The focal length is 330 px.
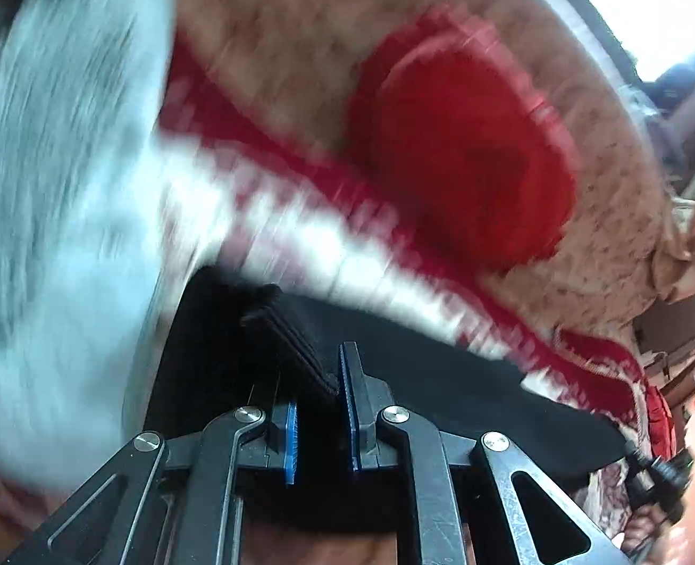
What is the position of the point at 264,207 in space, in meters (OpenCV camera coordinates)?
(-0.068, -0.062, 0.259)

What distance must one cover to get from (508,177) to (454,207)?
0.296 ft

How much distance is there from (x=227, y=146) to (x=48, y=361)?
0.250m

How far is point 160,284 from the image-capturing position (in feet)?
0.551

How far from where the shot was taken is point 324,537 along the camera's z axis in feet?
0.503

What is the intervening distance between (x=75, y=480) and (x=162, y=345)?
0.294 feet

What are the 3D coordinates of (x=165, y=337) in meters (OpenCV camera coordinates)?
(-0.098, 0.030, 0.156)

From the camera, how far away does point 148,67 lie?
0.196m

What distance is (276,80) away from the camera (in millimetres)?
396

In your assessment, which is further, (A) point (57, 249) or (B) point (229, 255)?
(B) point (229, 255)

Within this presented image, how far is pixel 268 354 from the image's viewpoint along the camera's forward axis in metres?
0.097

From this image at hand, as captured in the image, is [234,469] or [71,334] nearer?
[234,469]

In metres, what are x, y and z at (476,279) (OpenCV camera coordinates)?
(0.186, -0.004, 0.446)

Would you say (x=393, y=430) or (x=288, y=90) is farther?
(x=288, y=90)

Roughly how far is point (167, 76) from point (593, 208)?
2.735 feet

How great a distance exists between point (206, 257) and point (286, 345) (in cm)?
13.3

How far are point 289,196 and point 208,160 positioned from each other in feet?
0.266

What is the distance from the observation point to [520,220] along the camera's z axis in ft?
1.430

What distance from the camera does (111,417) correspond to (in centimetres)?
11.7

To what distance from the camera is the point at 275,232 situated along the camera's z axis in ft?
0.822

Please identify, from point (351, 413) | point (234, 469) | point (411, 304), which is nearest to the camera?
point (234, 469)

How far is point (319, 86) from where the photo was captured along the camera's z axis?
41.0 centimetres

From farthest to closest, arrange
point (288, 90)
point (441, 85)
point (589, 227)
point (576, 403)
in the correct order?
point (589, 227)
point (576, 403)
point (288, 90)
point (441, 85)
